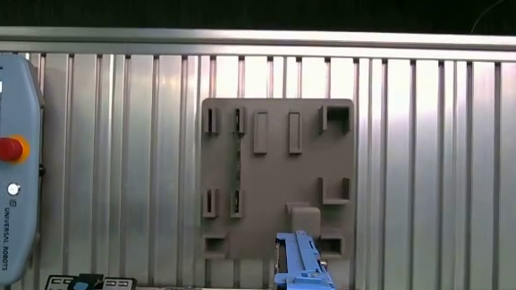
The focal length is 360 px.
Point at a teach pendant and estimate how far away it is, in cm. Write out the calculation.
Location: (12, 180)
Opposite edges: (18, 55), (18, 278)
Size in the image = 278 − 55 = 223 px
Physical size ≈ 28.6 cm
Distance from the camera = focal length × physical size ÷ size in the image = 360 × 28.6 ÷ 223 = 46.2 cm
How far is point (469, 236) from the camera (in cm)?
48.9
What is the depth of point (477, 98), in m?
0.49
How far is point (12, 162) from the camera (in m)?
0.44
